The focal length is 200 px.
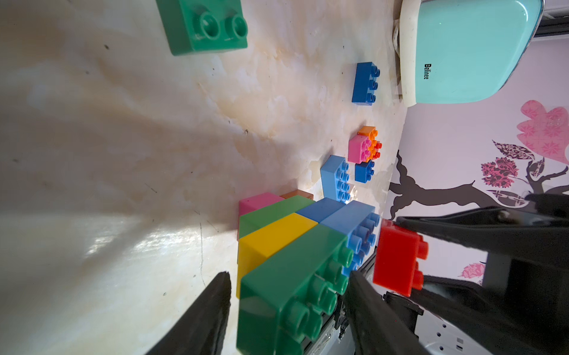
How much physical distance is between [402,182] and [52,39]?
2.700ft

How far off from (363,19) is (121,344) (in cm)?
34.9

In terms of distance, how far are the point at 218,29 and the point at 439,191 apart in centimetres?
79.5

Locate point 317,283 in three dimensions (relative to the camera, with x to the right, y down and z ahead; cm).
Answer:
(1.3, 3.9, 8.0)

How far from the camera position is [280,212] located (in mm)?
131

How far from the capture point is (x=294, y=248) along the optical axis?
3.73 inches

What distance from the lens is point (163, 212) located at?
0.103 meters

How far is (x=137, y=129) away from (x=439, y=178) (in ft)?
2.656

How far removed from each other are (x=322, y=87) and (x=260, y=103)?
9.0cm

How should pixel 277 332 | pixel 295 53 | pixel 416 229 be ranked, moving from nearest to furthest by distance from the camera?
1. pixel 277 332
2. pixel 416 229
3. pixel 295 53

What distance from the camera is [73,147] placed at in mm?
73

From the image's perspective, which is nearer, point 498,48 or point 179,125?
point 179,125

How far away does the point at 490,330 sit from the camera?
10.2cm

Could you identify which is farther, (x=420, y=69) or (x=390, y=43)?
(x=420, y=69)

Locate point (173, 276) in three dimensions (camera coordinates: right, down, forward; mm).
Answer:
(-63, 52, 116)

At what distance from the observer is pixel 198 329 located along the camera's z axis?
0.067m

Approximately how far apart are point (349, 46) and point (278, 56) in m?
0.136

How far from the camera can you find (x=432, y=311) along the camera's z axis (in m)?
0.116

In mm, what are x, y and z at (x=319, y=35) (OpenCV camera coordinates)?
(32, -122, 179)

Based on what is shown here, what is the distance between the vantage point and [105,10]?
71 millimetres

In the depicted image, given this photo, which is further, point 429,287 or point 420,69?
point 420,69

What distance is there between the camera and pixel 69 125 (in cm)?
7.1

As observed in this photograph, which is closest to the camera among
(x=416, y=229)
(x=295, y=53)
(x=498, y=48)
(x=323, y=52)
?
(x=416, y=229)
